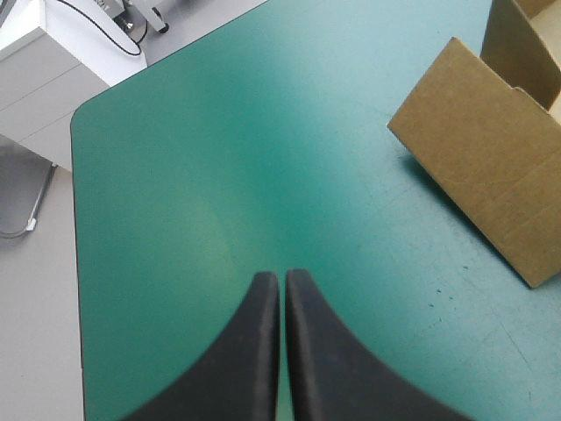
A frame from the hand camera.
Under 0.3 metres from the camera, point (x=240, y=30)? no
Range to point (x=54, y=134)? 153.7 centimetres
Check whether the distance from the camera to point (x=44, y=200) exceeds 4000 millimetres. no
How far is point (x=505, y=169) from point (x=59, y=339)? 168.8 centimetres
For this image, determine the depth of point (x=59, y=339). 159.6 centimetres
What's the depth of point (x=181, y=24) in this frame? 176.7 centimetres
